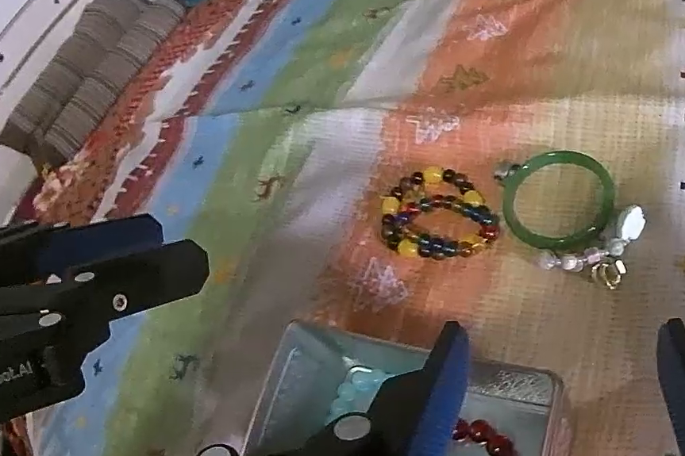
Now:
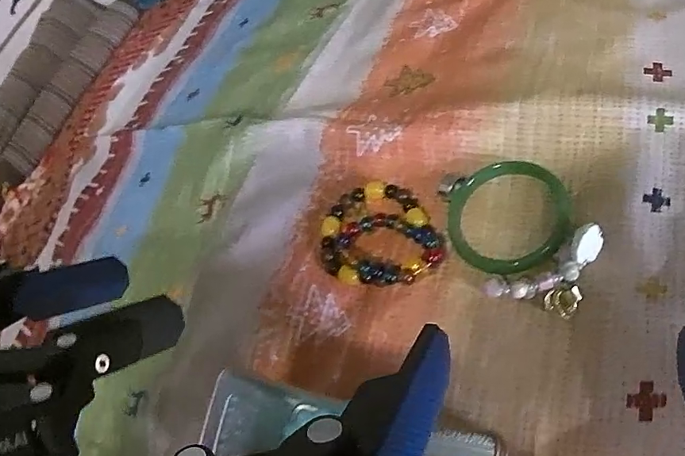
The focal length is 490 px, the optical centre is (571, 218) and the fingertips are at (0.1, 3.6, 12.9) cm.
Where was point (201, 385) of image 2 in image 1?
[255, 350]
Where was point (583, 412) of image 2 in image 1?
[625, 373]
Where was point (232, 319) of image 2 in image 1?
[291, 288]
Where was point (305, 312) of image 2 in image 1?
[365, 281]
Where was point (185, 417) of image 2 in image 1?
[235, 381]
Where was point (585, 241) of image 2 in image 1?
[628, 222]
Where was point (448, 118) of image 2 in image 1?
[503, 112]
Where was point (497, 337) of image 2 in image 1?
[547, 305]
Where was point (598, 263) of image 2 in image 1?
[640, 241]
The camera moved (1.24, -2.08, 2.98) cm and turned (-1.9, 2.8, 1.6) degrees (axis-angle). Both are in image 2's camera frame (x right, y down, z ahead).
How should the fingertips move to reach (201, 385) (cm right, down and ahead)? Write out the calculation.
Match in image 1: (255, 350)
Lens distortion: too large to triangulate
Depth ≈ 22.6 cm
Right of the camera ≈ -23.0 cm
Down from the camera ≈ 10.4 cm
Offset = (right, down, depth) - fingertips = (-23.0, 10.4, 22.6) - (0.1, 3.6, 12.9) = (-23.1, 6.8, 9.7) cm
Between the fingers? no
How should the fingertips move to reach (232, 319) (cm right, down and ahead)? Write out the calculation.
Match in image 1: (291, 288)
Lens distortion: too large to triangulate
Depth ≈ 25.0 cm
Right of the camera ≈ -21.3 cm
Down from the camera ≈ 6.4 cm
Offset = (right, down, depth) - fingertips = (-21.3, 6.4, 25.0) - (0.1, 3.6, 12.9) = (-21.4, 2.8, 12.1) cm
Between the fingers? no
